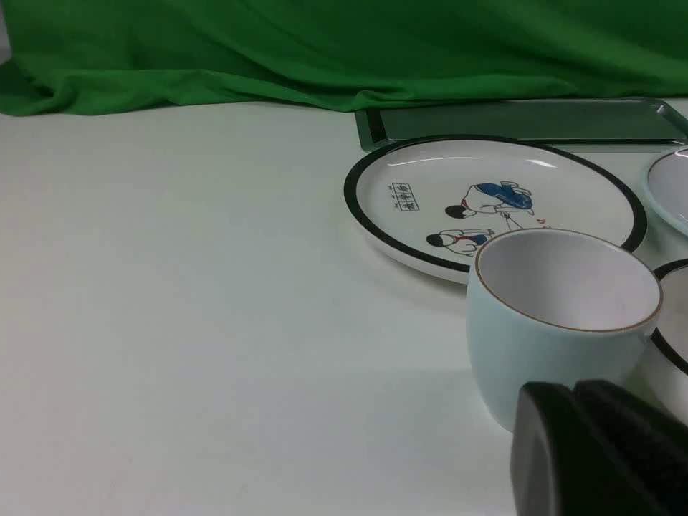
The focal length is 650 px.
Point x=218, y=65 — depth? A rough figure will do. 24 inches
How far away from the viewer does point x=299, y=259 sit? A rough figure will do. 16 inches
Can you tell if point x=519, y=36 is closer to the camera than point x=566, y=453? no
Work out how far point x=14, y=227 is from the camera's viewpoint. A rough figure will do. 17 inches
